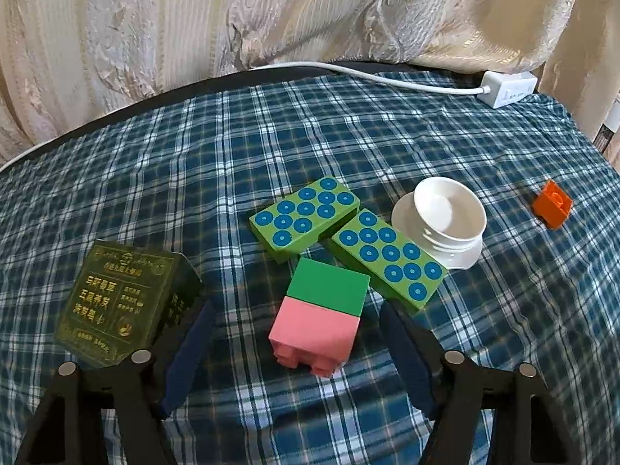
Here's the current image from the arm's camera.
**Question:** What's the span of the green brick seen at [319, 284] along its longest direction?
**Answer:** 3.1 centimeters

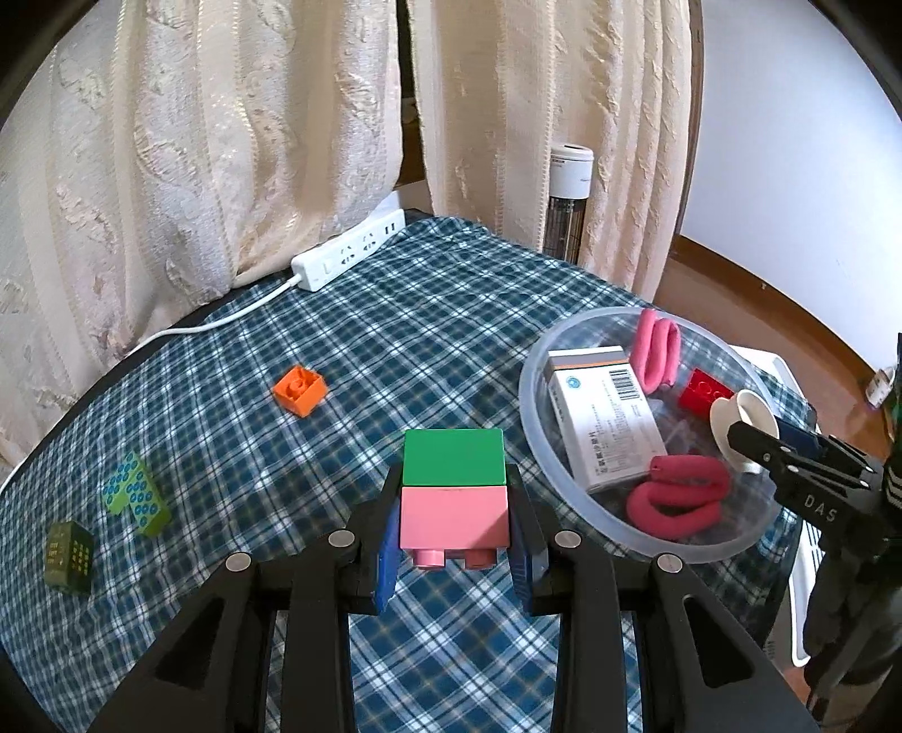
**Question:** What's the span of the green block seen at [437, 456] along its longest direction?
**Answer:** 3.1 centimeters

